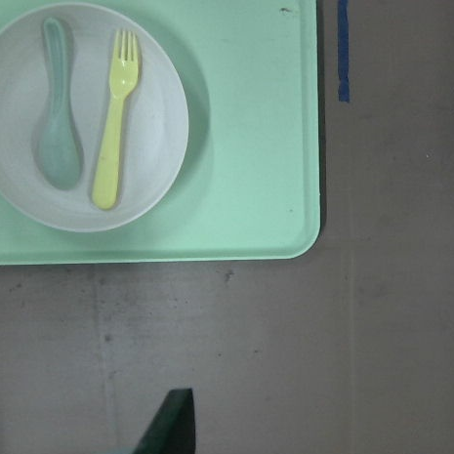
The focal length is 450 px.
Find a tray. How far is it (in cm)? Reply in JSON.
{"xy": [242, 200], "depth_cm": 44.0}
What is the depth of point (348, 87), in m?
0.427
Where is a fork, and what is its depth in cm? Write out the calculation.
Location: (125, 56)
Edges: (104, 209), (130, 32)
Size in pixels = √((130 - 104)² + (209 - 32)²) = 179 px
Actual size ≈ 16.3 cm
Distance = focal length × actual size / size in pixels = 450 × 16.3 / 179 = 41.0 cm
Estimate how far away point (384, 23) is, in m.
0.419
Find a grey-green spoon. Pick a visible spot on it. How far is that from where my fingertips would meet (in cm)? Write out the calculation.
Where the fingertips would meet: at (329, 398), depth ≈ 16.0 cm
Grey-green spoon: at (58, 148), depth ≈ 42.5 cm
Forward = object depth - fingertip depth = 42.5 - 16.0 = 26.5 cm
Right of the fingertips ≈ -23.5 cm
Down from the fingertips ≈ -13.9 cm
Total distance = √(forward² + right² + down²) = √(26.5² + (-23.5)² + (-13.9)²) = 38.0 cm
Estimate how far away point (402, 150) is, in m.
0.435
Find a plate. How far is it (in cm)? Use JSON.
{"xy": [15, 73], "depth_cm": 41.5}
